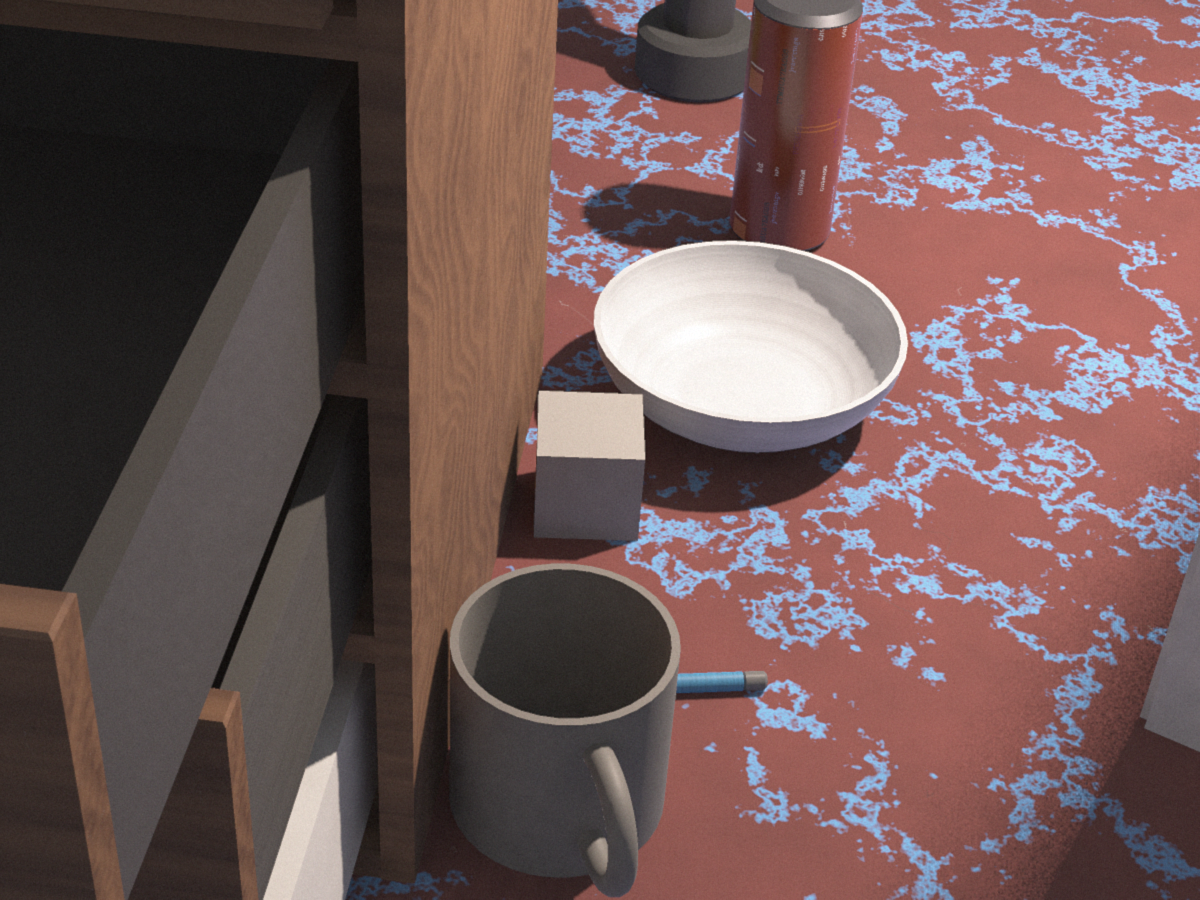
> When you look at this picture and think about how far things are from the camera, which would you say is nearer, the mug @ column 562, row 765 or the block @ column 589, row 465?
the mug
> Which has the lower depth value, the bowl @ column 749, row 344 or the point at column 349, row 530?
the point at column 349, row 530
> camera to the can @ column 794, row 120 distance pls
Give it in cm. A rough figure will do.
95 cm
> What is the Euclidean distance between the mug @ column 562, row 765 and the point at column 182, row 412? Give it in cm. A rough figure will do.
28 cm
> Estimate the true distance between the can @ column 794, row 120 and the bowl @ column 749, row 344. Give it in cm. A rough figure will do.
11 cm
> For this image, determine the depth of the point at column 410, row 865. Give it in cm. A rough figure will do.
67 cm
